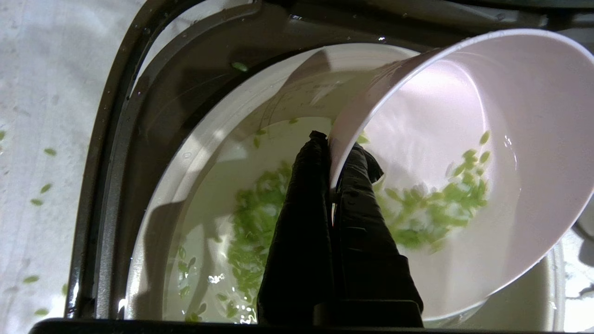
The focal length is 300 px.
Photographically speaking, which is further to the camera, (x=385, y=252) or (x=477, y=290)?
(x=477, y=290)

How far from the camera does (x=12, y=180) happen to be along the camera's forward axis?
9.27 inches

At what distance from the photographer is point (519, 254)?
0.473 feet

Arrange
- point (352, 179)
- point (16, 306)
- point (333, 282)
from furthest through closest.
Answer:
point (16, 306) → point (352, 179) → point (333, 282)

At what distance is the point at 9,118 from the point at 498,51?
0.333 metres

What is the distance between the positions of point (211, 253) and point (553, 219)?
0.206 metres

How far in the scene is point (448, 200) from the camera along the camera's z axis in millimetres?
158

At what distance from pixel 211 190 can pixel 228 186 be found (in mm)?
13

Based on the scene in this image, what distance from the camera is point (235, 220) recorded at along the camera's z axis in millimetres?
235

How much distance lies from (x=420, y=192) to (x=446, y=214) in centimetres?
1.8

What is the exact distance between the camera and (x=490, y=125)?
0.149 m

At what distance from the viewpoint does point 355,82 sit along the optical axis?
0.212 meters

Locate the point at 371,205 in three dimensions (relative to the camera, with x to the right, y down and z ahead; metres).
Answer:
(0.022, 0.010, 0.093)

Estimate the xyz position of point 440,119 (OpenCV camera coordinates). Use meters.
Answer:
(0.069, -0.025, 0.148)

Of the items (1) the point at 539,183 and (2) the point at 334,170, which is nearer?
(2) the point at 334,170

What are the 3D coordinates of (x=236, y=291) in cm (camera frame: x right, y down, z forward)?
(-4.8, 9.2, 23.2)

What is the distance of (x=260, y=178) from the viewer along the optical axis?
0.245 m

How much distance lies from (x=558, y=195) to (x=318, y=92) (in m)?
0.152

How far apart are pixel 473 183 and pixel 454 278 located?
0.162 ft

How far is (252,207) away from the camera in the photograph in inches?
9.47

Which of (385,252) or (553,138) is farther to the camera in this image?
(553,138)

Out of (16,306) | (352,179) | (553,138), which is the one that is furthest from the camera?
(16,306)

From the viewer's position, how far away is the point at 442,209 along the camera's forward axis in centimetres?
15.8
